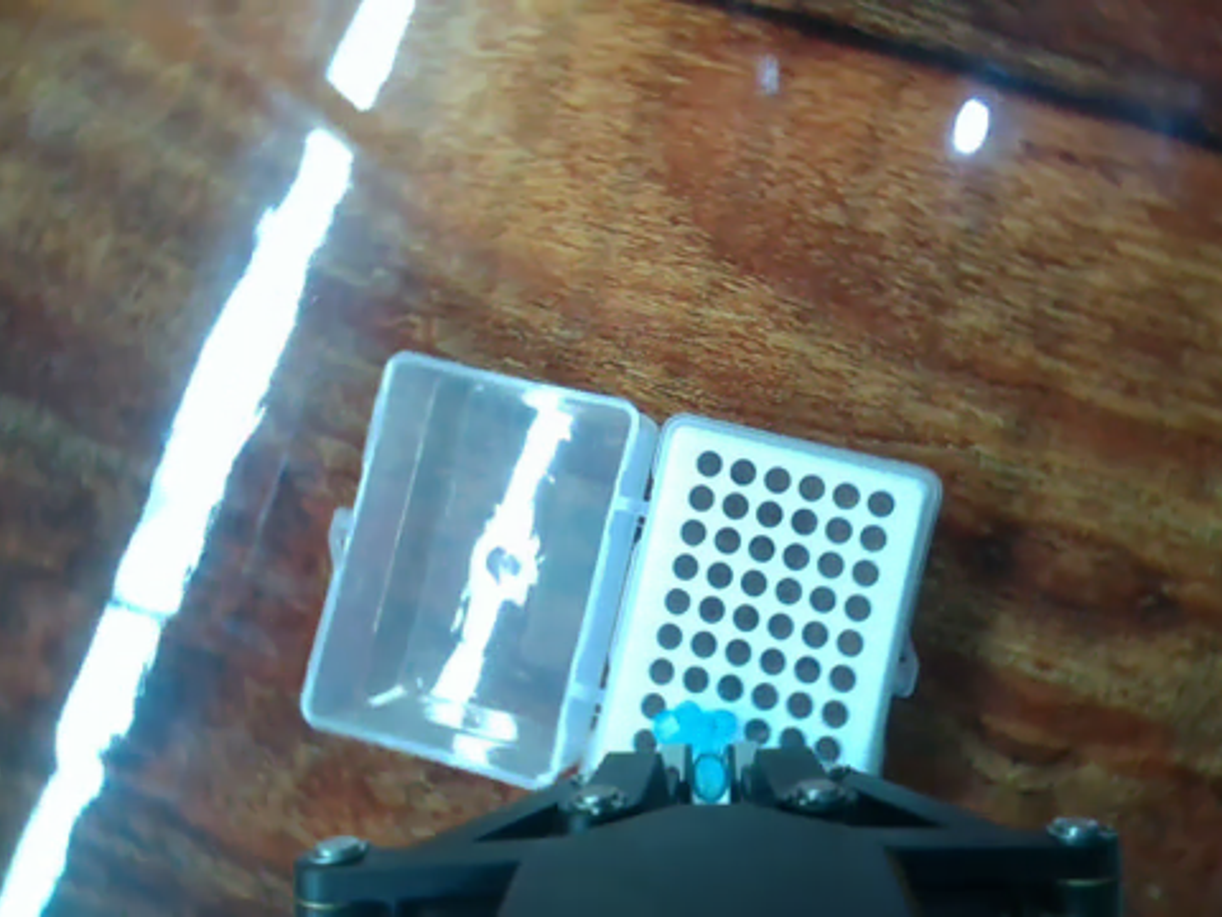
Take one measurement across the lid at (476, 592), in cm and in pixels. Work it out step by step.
True size ≈ 13.3 cm
Endpoints: (435, 758), (530, 383)
Size in the image = √((530 − 435)² + (758 − 383)²) = 387 px
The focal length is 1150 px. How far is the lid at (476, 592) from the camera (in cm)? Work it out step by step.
Distance = focal length × true size / size in the image = 1150 × 13.3 / 387 = 39.5 cm
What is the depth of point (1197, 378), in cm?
39.3
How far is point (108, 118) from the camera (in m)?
0.420
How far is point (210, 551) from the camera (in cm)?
40.8
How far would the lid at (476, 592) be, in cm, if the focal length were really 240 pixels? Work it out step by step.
Distance = focal length × true size / size in the image = 240 × 13.3 / 387 = 8.2 cm
